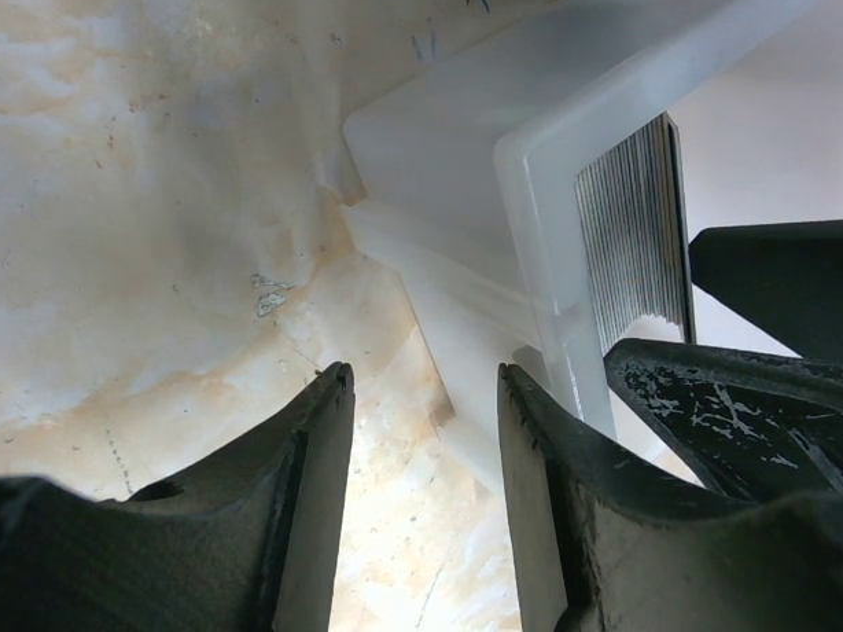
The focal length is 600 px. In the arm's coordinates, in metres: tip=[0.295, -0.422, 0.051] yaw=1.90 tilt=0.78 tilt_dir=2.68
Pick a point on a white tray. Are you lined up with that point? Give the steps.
White tray: pixel (479, 138)
Where the gripper would land if lowered vertically: (355, 334)
Error right in the image: about -0.009 m (measured parallel to the ground, though from here the point appears right of the landing spot)
Error up in the image: about 0.061 m
Image right, in the arm's axes = (cos(yaw), sin(yaw)) = (cos(1.90), sin(1.90)) = (-0.323, 0.946)
Image up, in the arm's axes = (-sin(yaw), cos(yaw)) = (-0.946, -0.323)
Move = error right * image right + error up * image up = -0.009 * (-0.323, 0.946) + 0.061 * (-0.946, -0.323) = (-0.055, -0.028) m
Goal = tip + move = (0.295, -0.422) + (-0.055, -0.028) = (0.240, -0.450) m
Length of the move = sqrt((-0.055)^2 + (-0.028)^2) = 0.062 m
Lined up (within 0.02 m)? 0.062 >= 0.02, so no
